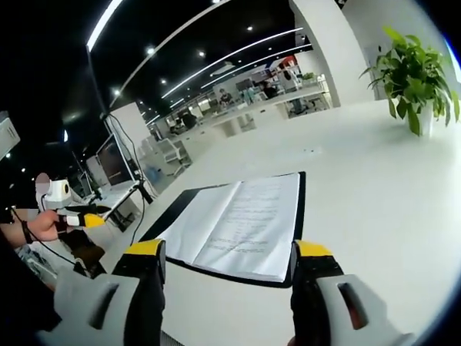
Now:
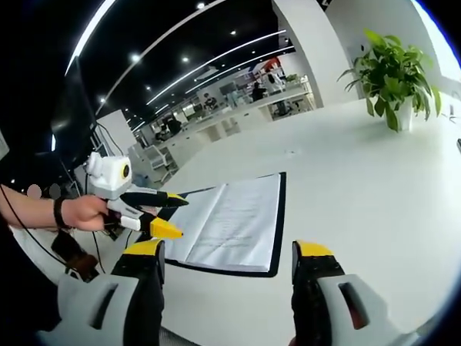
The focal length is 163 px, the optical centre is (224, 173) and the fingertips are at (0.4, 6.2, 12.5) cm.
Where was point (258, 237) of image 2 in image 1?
[275, 243]
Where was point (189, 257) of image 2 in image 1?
[197, 259]
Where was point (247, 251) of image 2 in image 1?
[262, 258]
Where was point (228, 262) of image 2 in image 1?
[240, 268]
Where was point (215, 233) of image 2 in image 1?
[227, 234]
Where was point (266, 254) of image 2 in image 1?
[282, 262]
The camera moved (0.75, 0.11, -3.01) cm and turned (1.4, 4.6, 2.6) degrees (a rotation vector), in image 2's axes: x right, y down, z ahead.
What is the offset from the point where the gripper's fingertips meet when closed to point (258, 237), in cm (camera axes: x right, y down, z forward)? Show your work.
Match in image 1: (275, 243)
Lens distortion: small
Without the rotation = (275, 243) rotated by (-1.4, -4.6, -2.6) degrees = (265, 244)
Shift in x = 265 − 258 = 7 px, too small to triangulate
Depth by eye ≈ 29.1 cm
Right of the camera ≈ 6.6 cm
Down from the camera ≈ 12.5 cm
From the fingertips = (right, down, depth) − fingertips = (6.6, 12.5, 29.1) − (0.4, 6.2, 12.5) = (6.2, 6.3, 16.6) cm
Between the fingers? no
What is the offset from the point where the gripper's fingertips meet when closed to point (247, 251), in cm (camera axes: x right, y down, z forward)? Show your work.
Match in image 1: (262, 258)
Lens distortion: too large to triangulate
Depth by eye ≈ 27.0 cm
Right of the camera ≈ 4.1 cm
Down from the camera ≈ 14.3 cm
From the fingertips = (right, down, depth) − fingertips = (4.1, 14.3, 27.0) − (0.4, 6.2, 12.5) = (3.7, 8.1, 14.5) cm
Between the fingers? no
